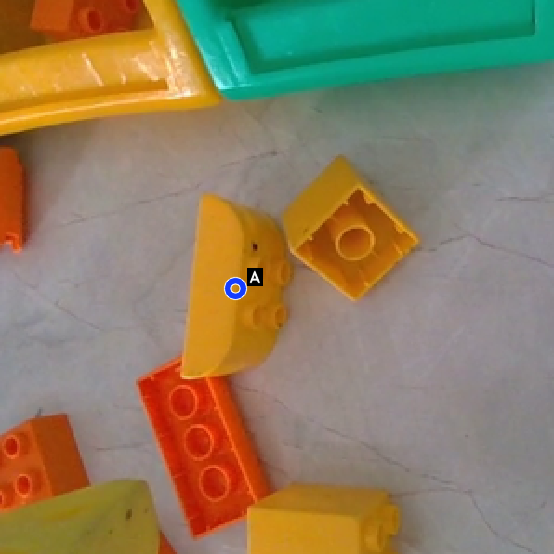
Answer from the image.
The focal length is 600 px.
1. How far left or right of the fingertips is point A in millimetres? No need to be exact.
Left 45 mm.
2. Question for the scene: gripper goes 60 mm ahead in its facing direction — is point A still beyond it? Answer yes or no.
Yes.
